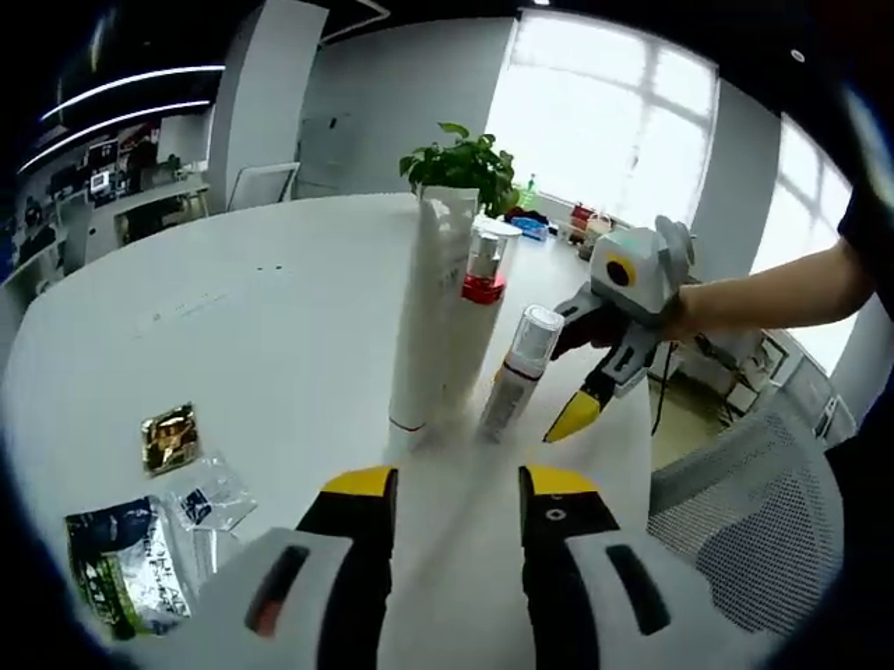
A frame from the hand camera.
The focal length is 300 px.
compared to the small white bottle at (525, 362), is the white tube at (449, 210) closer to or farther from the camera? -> Closer.
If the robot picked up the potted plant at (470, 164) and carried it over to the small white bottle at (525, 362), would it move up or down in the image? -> Down.
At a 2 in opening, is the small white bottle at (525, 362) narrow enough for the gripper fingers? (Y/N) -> Y.
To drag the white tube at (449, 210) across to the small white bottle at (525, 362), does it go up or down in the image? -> Down.
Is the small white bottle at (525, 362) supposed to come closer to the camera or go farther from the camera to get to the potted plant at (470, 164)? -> Farther.
